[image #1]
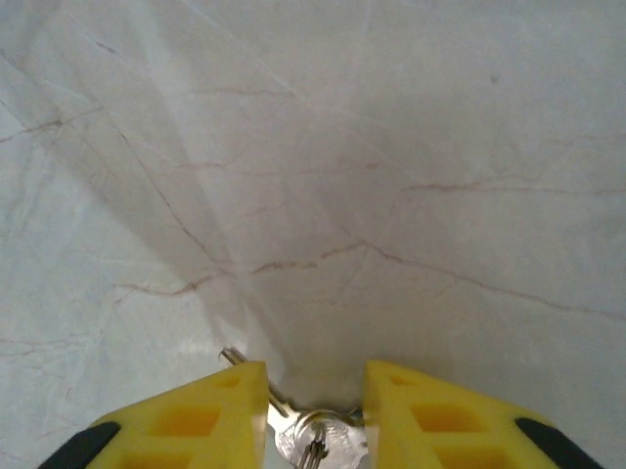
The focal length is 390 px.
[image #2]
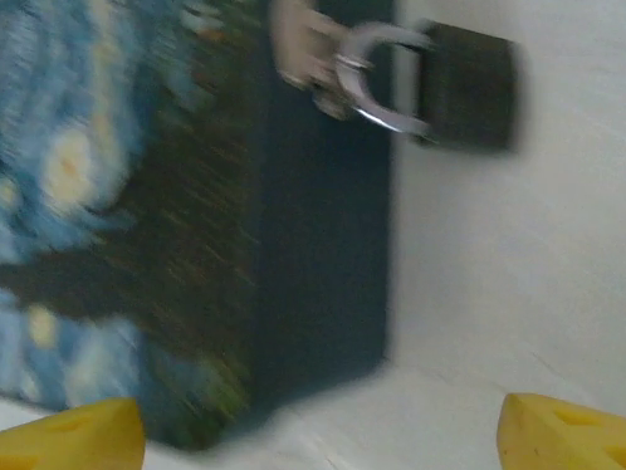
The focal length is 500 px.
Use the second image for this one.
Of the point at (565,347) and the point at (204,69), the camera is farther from the point at (565,347).
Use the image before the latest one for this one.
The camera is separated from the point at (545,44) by 73 millimetres.
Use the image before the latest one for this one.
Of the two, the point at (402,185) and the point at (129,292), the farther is the point at (129,292).
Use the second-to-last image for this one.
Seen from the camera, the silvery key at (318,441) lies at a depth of 99 millimetres.
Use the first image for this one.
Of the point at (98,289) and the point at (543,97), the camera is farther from the point at (98,289).
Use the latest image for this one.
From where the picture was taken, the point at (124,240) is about 110 millimetres away.
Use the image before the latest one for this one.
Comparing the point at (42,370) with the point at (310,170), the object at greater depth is the point at (42,370).
